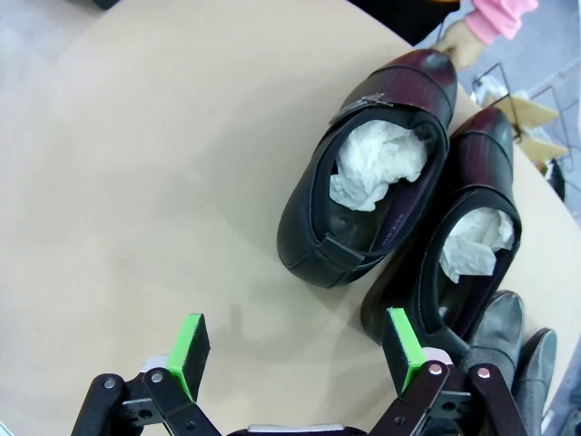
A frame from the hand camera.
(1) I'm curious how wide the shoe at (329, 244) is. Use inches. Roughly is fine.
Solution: I'd put it at 3 inches.
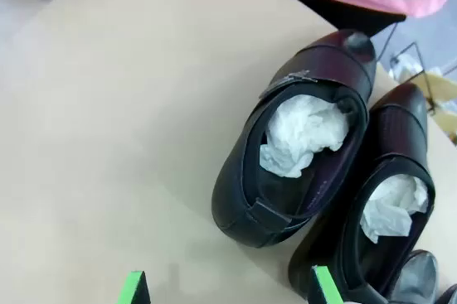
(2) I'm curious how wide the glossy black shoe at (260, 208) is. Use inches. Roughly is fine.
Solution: I'd put it at 3 inches.
